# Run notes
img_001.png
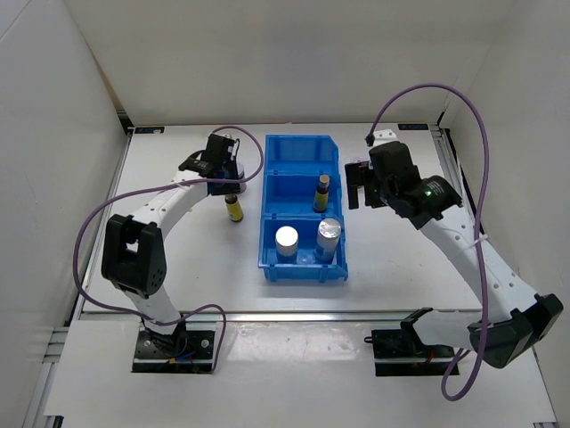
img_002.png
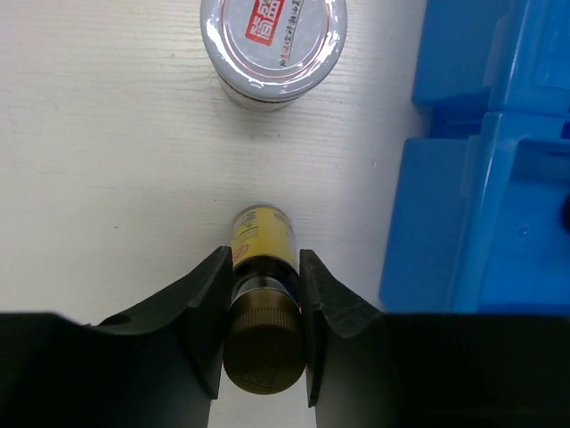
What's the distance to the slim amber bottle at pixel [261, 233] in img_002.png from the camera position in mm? 185 mm
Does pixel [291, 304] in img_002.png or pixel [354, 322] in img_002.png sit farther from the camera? pixel [291, 304] in img_002.png
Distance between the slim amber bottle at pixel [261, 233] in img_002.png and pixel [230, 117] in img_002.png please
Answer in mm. 98 mm
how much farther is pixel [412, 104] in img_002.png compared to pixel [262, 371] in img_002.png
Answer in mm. 135 mm
